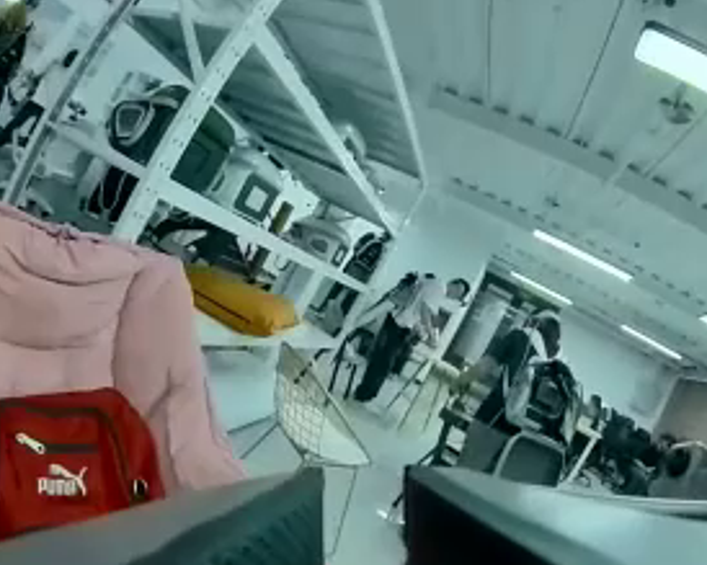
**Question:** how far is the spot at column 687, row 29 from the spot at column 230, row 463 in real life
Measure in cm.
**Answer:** roughly 250.8 cm

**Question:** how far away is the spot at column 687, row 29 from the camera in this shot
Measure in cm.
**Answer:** roughly 132.2 cm

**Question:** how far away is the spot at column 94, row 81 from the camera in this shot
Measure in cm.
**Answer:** roughly 405.3 cm

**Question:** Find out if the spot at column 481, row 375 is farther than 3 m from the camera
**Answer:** no

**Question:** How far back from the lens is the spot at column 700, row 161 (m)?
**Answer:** roughly 2.042 m

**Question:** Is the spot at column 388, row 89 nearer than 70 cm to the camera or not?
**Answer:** no

